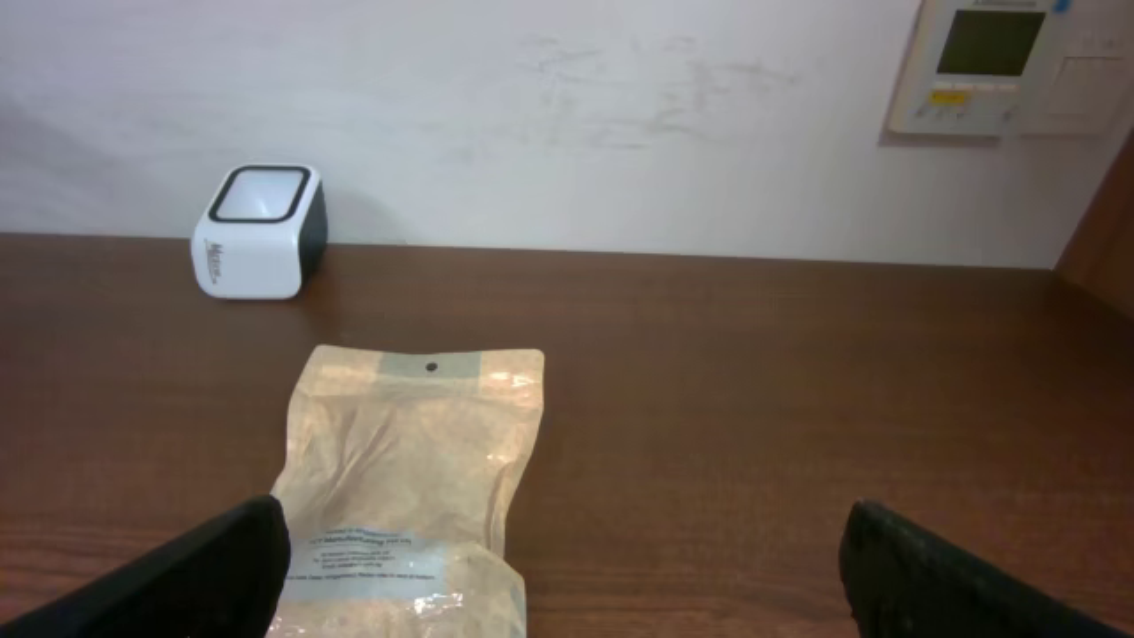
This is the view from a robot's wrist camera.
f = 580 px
If the arm drove the camera straight at either of the white barcode scanner or the beige pouch at the same speed, which would leave more time to stop before impact?
Answer:
the white barcode scanner
After exchanging the two side halves of this picture, would the right half contain the white barcode scanner?
Answer:
yes
